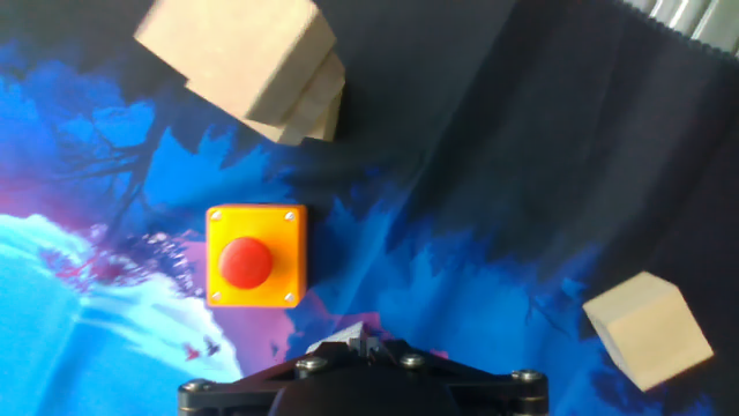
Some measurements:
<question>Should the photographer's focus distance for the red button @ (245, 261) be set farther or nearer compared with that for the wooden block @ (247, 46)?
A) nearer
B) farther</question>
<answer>B</answer>
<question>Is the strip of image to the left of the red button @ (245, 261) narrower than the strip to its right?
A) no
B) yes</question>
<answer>B</answer>
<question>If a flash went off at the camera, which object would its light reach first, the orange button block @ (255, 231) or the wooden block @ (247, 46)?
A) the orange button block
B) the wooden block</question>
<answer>B</answer>
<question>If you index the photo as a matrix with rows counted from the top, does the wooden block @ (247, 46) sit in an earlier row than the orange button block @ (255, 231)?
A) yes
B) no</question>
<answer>A</answer>
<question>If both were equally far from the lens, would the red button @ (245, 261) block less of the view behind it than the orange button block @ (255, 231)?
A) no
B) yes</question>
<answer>B</answer>
